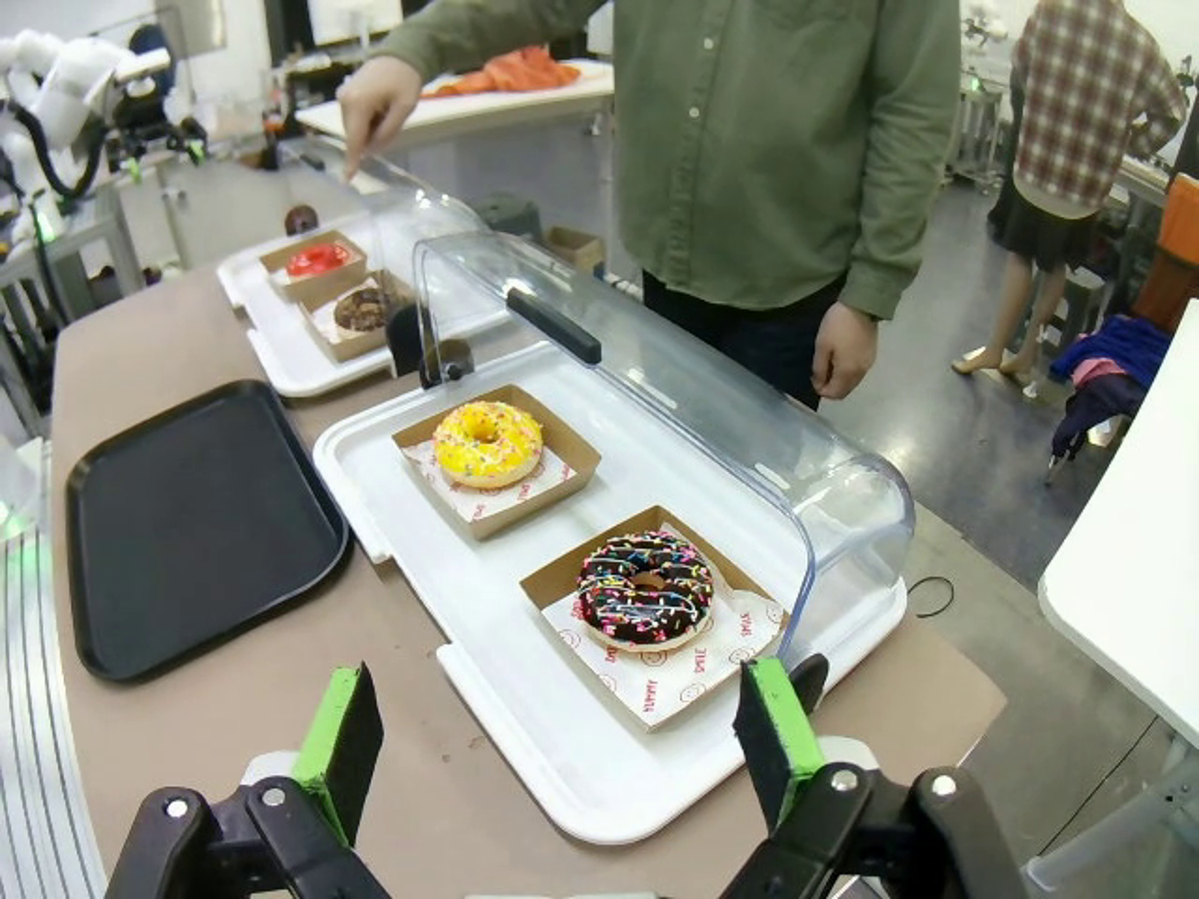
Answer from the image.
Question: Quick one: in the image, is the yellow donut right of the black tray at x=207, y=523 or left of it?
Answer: right

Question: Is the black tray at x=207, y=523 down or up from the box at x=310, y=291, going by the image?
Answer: down

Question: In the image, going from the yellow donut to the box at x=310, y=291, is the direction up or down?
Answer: up

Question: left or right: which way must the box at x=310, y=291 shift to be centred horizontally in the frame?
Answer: right

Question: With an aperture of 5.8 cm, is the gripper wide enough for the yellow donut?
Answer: no

